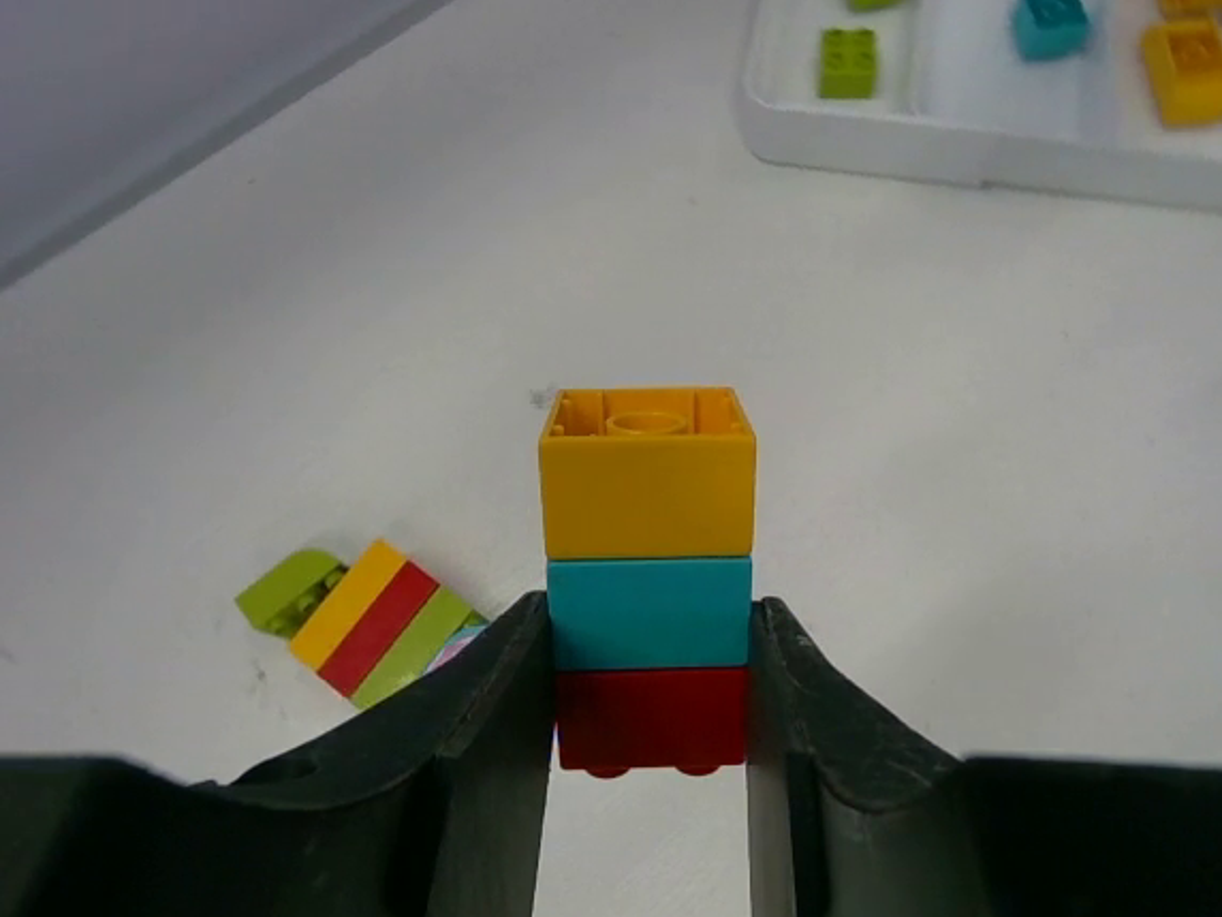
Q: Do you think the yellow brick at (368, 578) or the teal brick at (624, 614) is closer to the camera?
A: The teal brick.
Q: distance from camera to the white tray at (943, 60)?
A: 18.8 in.
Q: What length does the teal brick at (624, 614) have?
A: 1.2 in.
